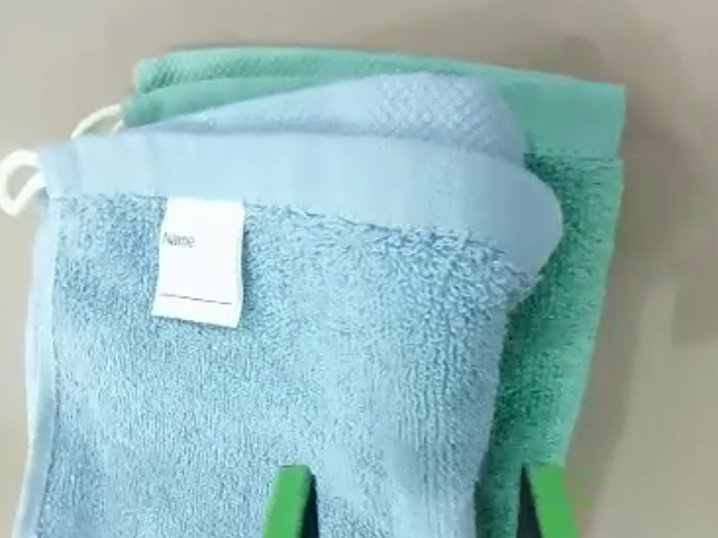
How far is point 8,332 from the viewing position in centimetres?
32.5

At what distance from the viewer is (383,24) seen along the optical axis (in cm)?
21.9

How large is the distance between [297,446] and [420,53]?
124 mm

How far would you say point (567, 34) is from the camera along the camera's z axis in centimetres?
19.6

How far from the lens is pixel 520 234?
155 millimetres

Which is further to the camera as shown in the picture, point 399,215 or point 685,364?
point 685,364

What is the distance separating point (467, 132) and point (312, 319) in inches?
2.31

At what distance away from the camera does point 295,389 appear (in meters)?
0.181

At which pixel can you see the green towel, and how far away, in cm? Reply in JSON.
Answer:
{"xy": [577, 258], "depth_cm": 18.1}

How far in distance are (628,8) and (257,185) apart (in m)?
0.117

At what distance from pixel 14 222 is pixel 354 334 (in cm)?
21.6

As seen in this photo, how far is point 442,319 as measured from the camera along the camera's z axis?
15.9 centimetres

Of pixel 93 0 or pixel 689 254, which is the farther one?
pixel 93 0

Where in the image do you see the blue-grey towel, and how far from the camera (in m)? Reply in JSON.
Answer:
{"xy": [271, 417], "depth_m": 0.185}

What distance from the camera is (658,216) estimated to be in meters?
0.195

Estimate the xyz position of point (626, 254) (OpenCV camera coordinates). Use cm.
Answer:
(7.9, -0.5, 20.0)

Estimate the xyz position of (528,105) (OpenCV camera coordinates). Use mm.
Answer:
(43, -43, 176)

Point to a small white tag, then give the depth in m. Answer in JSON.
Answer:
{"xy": [199, 262], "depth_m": 0.190}

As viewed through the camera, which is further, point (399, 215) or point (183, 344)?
point (183, 344)

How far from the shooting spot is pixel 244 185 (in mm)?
184
